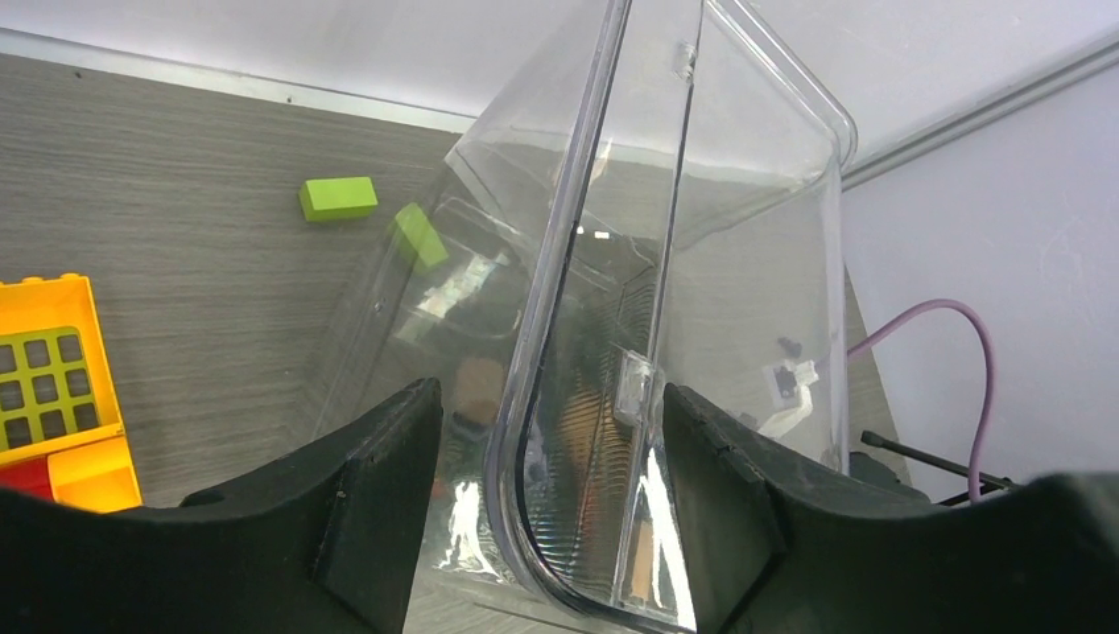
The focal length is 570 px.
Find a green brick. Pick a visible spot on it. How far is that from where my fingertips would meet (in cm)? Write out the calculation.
Where the fingertips would meet: at (549, 389), depth ≈ 14.9 cm
Green brick: at (335, 198), depth ≈ 43.3 cm
Forward = object depth − fingertip depth = 43.3 − 14.9 = 28.4 cm
Right of the fingertips ≈ -16.8 cm
Down from the fingertips ≈ -11.1 cm
Distance = √(forward² + right² + down²) = √(28.4² + (-16.8)² + (-11.1)²) = 34.8 cm
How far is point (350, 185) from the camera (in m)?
0.442
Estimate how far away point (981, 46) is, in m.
0.647
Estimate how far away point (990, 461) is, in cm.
80.2
